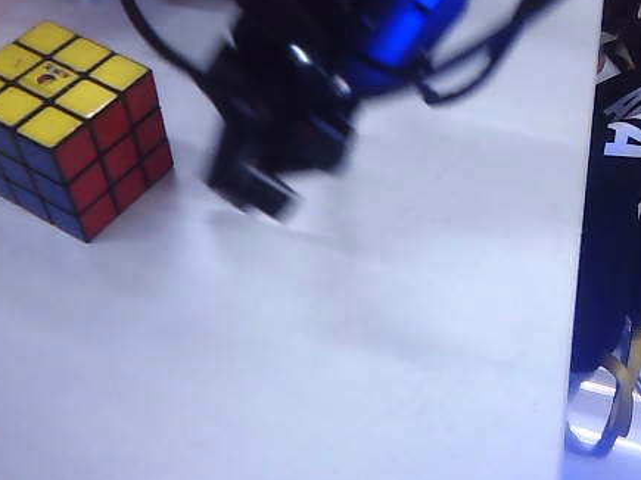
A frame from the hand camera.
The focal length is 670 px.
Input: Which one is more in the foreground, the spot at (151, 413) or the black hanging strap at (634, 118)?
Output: The spot at (151, 413).
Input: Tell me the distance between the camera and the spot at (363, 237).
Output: 31 cm.
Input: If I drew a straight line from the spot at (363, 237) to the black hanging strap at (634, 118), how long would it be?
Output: 71 cm.
